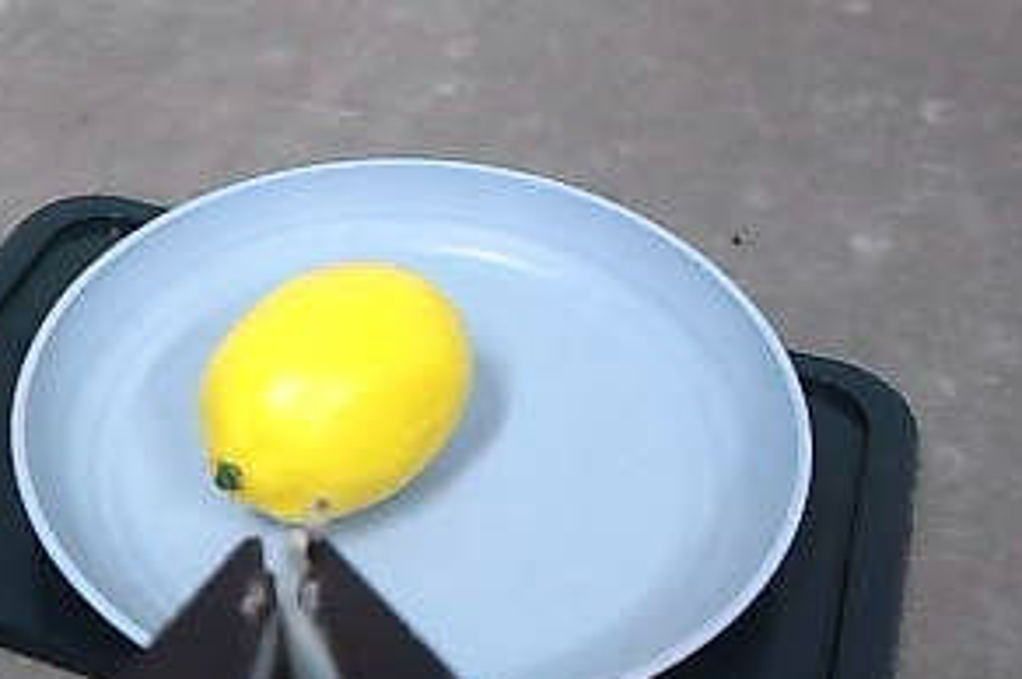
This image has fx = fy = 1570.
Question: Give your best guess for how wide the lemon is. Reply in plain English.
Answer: The lemon is approximately 2.8 inches in width.

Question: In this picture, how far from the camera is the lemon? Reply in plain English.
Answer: Measured from the camera, the lemon is 14.3 inches away.

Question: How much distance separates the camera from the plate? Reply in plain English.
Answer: Judging by eye, the plate is 15.9 inches from the camera.

